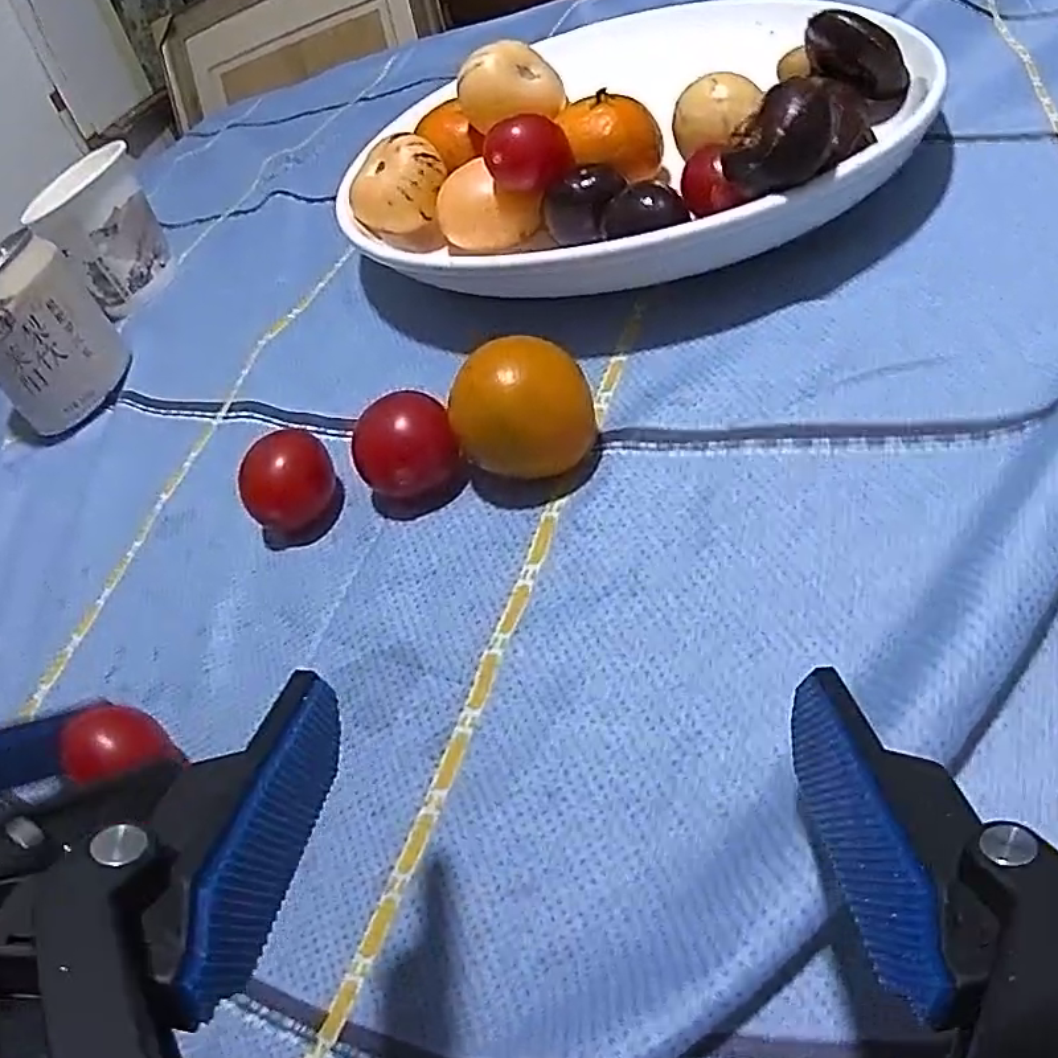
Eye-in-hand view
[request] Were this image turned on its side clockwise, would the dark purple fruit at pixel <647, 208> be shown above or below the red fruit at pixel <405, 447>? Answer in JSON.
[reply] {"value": "below"}
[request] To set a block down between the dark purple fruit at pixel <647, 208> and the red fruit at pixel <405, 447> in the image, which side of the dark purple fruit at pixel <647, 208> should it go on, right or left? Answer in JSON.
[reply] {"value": "left"}
